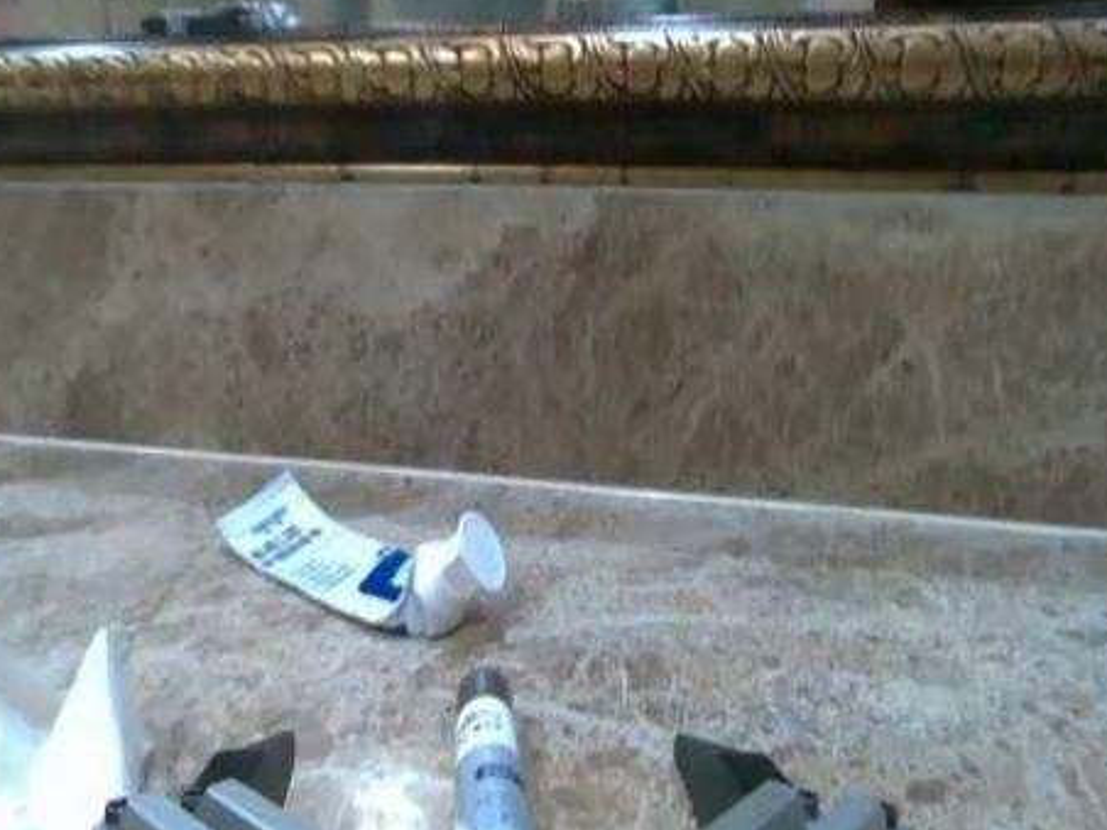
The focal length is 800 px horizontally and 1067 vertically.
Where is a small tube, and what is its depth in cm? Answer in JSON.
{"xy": [491, 774], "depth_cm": 25.6}
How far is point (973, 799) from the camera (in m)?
0.266
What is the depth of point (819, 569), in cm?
37.0
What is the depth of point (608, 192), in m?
0.395
